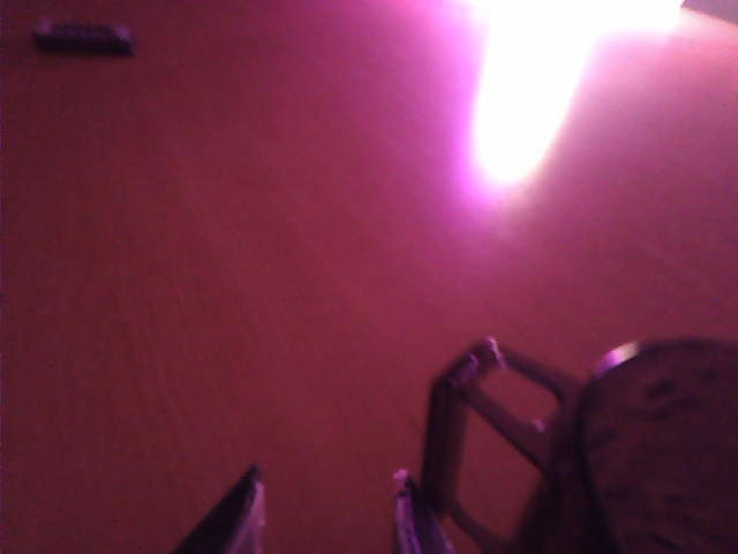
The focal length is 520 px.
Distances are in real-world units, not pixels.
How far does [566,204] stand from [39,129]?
367 mm

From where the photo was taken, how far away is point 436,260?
0.960 ft

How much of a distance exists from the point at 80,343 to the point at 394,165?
239mm

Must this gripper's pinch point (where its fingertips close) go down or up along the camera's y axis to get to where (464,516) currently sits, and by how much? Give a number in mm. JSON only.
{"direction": "down", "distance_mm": 42}

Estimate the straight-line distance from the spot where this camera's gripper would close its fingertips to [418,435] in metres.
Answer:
0.11

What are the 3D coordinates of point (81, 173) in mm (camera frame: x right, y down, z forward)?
(-182, -64, 323)

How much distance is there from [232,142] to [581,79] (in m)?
0.43

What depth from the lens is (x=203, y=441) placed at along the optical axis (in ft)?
0.61

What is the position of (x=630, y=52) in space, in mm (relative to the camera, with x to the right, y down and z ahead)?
(353, -318, 740)

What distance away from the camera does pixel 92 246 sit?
0.27 metres

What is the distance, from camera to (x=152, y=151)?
355mm

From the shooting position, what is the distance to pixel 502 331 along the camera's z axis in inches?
9.90

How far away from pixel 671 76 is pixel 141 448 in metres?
0.73

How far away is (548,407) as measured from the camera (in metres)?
0.22

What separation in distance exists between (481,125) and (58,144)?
327mm

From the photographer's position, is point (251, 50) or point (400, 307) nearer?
point (400, 307)

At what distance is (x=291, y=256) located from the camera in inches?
11.03

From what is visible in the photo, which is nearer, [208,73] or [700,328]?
[700,328]

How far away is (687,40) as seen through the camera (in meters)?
0.85

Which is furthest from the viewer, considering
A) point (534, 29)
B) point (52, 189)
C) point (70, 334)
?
point (534, 29)

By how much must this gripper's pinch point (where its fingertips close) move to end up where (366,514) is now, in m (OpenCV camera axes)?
(0.005, 0.039, 0.077)

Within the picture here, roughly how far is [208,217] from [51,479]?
165 millimetres

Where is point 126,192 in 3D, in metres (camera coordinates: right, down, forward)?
(-0.149, -0.051, 0.311)

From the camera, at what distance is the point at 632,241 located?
1.096ft

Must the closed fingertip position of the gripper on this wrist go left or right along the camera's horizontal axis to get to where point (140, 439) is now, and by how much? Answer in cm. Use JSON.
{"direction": "left", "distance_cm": 7.4}

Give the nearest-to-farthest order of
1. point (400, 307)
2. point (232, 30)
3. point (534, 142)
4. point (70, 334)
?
point (70, 334)
point (400, 307)
point (534, 142)
point (232, 30)

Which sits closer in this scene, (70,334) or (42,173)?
(70,334)
